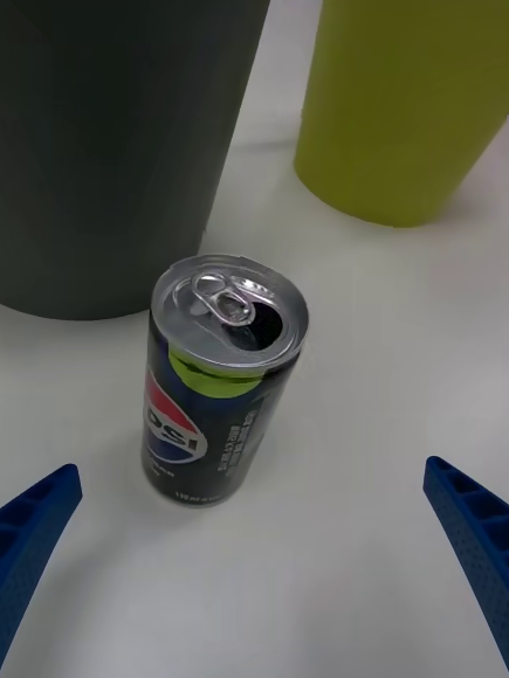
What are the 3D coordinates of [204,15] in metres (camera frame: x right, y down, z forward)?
(-0.019, -0.122, 0.173)

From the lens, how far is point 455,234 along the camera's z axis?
0.432 metres

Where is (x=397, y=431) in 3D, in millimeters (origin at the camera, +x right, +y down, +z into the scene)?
(82, 53, 262)

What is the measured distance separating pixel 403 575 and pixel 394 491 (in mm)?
41

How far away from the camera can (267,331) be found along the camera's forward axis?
149 millimetres

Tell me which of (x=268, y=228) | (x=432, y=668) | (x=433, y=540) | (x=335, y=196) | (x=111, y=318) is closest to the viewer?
(x=432, y=668)

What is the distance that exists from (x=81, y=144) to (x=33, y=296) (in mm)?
96

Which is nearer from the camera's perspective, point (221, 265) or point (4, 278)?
point (221, 265)

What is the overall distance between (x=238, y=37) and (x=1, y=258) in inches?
6.03

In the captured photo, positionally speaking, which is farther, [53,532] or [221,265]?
[221,265]

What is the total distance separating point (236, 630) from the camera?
18.0 centimetres

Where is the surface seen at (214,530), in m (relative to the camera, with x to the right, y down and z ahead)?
(-0.018, 0.086, 0.204)

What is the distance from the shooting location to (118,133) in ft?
0.623

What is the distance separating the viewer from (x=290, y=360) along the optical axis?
0.143 metres

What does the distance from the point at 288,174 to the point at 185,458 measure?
33.7cm

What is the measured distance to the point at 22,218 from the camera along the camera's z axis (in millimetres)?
210

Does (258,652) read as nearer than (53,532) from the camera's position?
No

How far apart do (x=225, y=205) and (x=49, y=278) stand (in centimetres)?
18.2

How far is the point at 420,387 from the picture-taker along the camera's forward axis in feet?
0.950

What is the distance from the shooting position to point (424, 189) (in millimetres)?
391

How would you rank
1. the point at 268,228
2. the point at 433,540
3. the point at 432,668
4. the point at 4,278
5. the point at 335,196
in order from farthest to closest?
1. the point at 335,196
2. the point at 268,228
3. the point at 4,278
4. the point at 433,540
5. the point at 432,668

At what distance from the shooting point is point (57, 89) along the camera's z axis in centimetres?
16.7

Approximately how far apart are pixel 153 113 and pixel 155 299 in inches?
3.66
